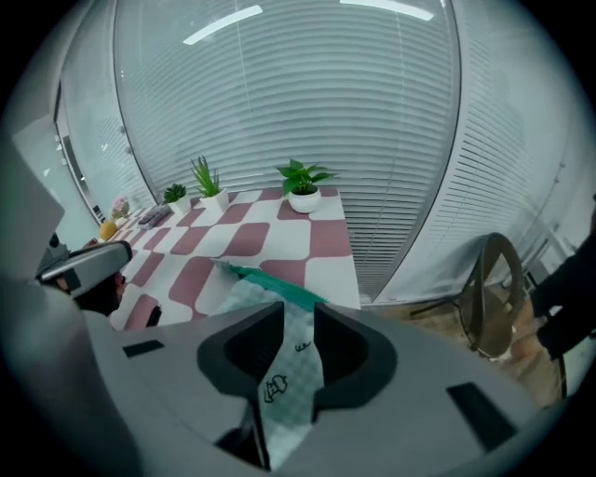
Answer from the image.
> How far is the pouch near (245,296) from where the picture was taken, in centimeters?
Depth: 14.0 cm.
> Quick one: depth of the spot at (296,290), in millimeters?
The spot at (296,290) sits about 140 mm away.
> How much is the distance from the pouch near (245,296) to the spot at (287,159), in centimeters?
Estimated: 34.1 cm.
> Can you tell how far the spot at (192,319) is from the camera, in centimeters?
About 13.3 cm from the camera.
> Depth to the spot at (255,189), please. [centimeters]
About 41.6 cm.
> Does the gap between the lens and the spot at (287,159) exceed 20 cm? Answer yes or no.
yes
